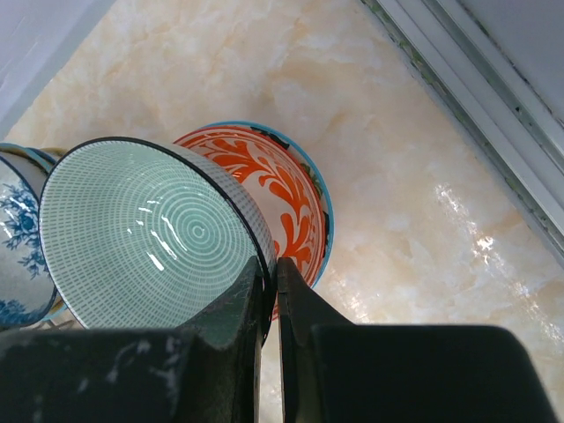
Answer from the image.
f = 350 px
how far is the point at <531, 128> from the worktop at <423, 220> in real life
Answer in metres. Just about 0.086 m.
Hey, which is nearer the camera, the pale green bowl at <150, 233> or the red-and-white bowl at <284, 196>? The pale green bowl is nearer the lens.
How far away from the viewer does the worktop at <423, 220> sit? Answer in metres. It's 0.239 m away.
Say the depth of the point at <195, 135>. Answer in metres. That's 0.201 m.
Estimate how far the pale green bowl at <150, 233> lies from the red-and-white bowl at <284, 196> in the physical scene. Answer in metres. ~0.083 m
Find the depth of the point at <531, 128>. Answer in metres. The camera is 0.212 m from the point at <531, 128>.
How far is the point at <239, 301> from me, looking through this camera? Answer in metres. It's about 0.093 m away.
How far away does the point at <6, 266> sit from the point where this was shot? Answer in metres. Its depth is about 0.254 m.
